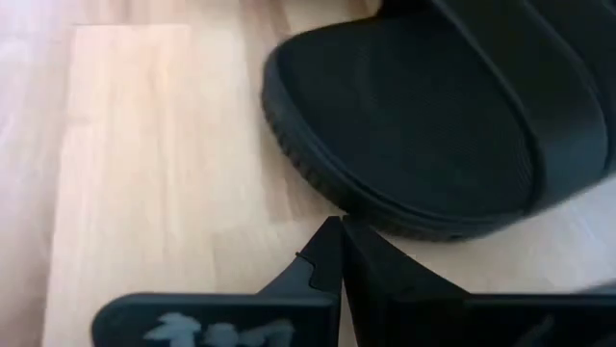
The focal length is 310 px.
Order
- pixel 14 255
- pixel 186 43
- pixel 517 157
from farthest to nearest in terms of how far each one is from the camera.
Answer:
pixel 186 43, pixel 517 157, pixel 14 255

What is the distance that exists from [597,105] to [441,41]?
0.063 m

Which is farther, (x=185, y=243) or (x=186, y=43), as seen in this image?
(x=186, y=43)

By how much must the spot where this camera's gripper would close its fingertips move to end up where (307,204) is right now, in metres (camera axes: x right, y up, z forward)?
(-0.011, 0.008, 0.005)

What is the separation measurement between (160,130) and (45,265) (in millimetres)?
55

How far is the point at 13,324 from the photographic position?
85mm

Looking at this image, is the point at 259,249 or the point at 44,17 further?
the point at 44,17

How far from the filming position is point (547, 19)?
0.412ft

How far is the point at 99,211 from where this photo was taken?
0.101 m

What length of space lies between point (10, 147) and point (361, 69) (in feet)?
0.420

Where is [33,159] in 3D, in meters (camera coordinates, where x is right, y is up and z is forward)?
(-0.094, 0.005, 0.105)

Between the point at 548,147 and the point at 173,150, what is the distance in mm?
137

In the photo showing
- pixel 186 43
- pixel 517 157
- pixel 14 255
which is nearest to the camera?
pixel 14 255

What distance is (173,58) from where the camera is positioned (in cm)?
13.2

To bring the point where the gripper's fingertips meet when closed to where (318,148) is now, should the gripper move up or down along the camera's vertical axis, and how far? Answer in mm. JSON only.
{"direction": "up", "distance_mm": 27}

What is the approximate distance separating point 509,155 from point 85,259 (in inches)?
5.80

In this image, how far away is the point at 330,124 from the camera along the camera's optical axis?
0.356 feet

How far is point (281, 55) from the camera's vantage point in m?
0.120

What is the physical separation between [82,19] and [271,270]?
13.3cm

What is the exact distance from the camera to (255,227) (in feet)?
0.353

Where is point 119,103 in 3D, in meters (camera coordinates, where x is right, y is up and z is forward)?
(-0.073, 0.027, 0.119)

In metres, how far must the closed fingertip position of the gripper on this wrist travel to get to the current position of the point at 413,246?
0.030

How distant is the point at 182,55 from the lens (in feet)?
0.437

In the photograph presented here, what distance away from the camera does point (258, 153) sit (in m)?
0.120

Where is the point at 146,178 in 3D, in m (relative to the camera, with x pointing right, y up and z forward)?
(-0.057, -0.001, 0.108)

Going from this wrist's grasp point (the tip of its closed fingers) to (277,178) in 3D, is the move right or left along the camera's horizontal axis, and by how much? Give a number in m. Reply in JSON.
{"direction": "left", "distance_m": 0.022}
